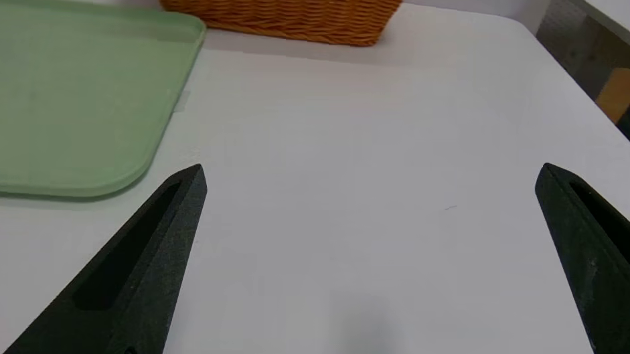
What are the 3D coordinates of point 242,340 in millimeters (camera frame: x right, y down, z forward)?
(-34, 78, 203)

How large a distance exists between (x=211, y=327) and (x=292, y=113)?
0.20 metres

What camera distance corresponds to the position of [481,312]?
22.9 centimetres

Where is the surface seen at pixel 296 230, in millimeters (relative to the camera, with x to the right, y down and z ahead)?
(-11, 32, 261)

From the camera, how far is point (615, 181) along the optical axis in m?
0.34

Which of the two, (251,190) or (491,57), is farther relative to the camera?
(491,57)

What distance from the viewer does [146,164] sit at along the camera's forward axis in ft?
0.94

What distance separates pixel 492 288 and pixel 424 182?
93 millimetres

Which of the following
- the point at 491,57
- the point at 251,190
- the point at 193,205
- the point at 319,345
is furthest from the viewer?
the point at 491,57

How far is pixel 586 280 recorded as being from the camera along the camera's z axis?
8.9 centimetres

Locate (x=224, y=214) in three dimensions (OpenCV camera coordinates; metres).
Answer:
(-0.054, 0.023, 0.264)

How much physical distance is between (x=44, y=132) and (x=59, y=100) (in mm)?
41

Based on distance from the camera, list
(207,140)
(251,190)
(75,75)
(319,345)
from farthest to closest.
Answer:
(75,75), (207,140), (251,190), (319,345)

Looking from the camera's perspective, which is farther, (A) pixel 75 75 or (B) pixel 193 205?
(A) pixel 75 75

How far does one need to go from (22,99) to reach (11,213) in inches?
4.73

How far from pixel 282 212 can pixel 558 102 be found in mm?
326

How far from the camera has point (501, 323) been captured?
8.85 inches

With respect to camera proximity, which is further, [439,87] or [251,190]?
[439,87]

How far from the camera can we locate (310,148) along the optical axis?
0.33 m

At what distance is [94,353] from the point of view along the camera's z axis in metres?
0.06

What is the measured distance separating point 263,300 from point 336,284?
40mm

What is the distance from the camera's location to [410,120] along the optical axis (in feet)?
1.22

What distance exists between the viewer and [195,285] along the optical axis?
22.4 centimetres
